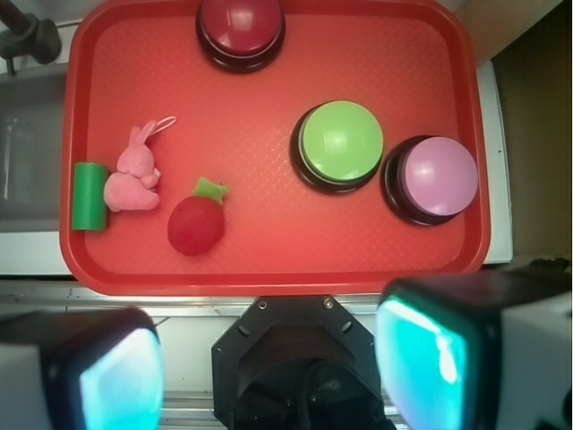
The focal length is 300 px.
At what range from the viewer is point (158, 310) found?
279 mm

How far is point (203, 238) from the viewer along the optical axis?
25.6cm

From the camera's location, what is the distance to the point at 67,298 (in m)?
0.279

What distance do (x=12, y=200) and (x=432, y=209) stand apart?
1.350ft

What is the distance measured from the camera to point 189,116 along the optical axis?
28.8 cm

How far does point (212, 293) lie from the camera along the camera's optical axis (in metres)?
0.270

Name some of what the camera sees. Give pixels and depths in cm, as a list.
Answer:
- green button [341, 141]: 26.1 cm
- red tray [269, 261]: 28.4 cm
- pink-topped button [437, 176]: 26.1 cm
- red-topped button [240, 22]: 25.7 cm

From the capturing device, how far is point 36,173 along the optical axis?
282 mm

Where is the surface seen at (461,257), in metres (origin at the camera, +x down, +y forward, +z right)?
(0.038, 0.286, 0.189)

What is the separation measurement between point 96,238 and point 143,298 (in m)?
0.074

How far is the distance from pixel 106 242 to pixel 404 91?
332 mm

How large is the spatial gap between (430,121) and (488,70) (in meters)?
0.105

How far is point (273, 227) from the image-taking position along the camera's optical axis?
0.936 ft

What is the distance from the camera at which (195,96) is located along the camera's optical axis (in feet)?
0.947

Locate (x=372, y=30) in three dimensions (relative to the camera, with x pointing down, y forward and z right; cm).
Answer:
(-19.6, 29.6, 10.5)
